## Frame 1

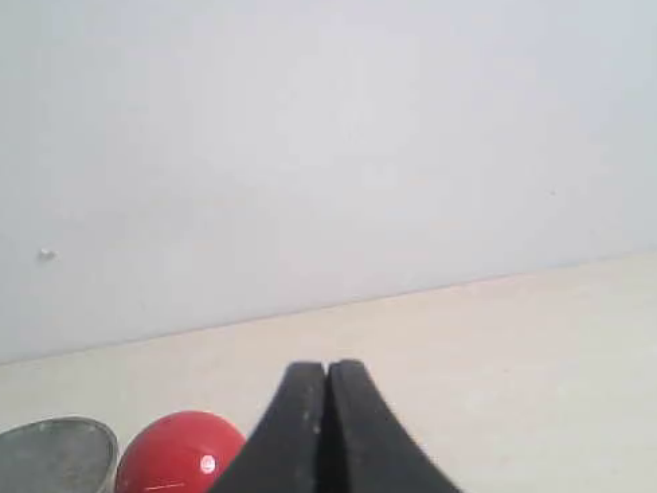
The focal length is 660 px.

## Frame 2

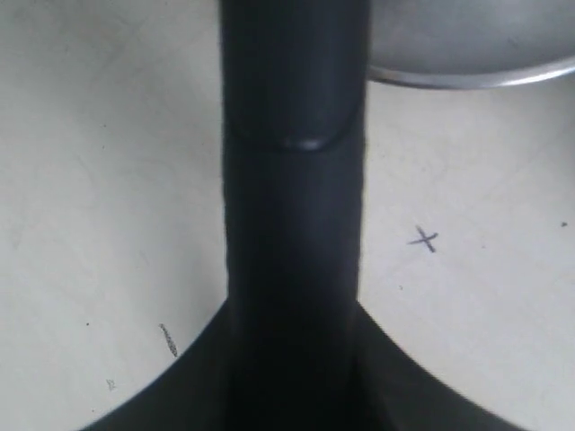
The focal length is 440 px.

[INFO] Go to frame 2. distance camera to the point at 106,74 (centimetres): 17.3
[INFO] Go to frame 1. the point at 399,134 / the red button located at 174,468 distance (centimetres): 36.8
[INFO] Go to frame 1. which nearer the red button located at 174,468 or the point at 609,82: red button located at 174,468
